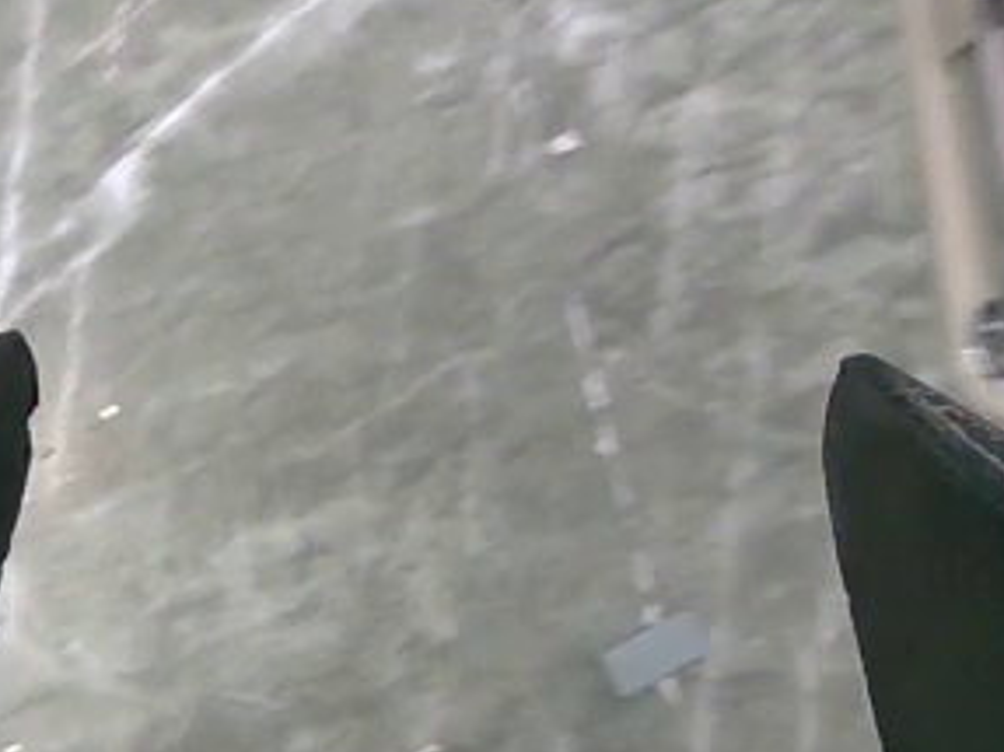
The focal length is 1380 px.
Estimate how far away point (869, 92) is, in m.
0.41
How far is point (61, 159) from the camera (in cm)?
35.7
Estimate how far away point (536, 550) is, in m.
0.35
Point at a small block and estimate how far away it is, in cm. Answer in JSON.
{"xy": [669, 645], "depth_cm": 34.7}
